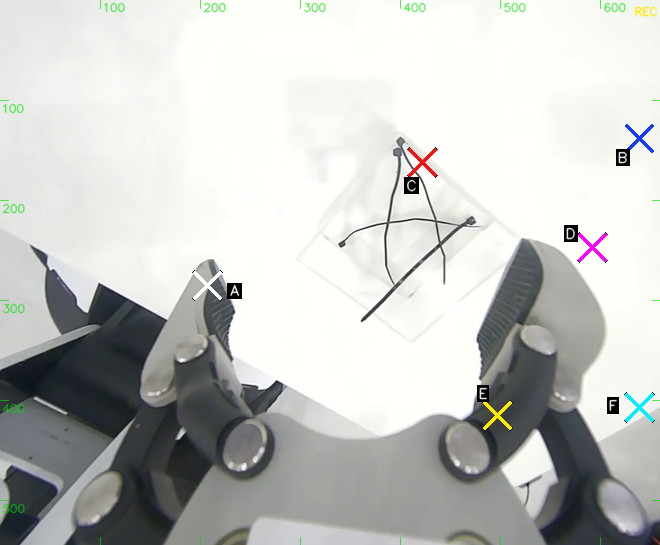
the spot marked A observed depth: 0.112 meters
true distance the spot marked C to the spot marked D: 0.129 meters
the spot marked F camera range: 0.233 meters
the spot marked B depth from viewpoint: 0.141 meters
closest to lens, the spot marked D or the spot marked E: The spot marked E
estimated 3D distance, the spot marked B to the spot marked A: 0.235 meters
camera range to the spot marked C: 0.172 meters
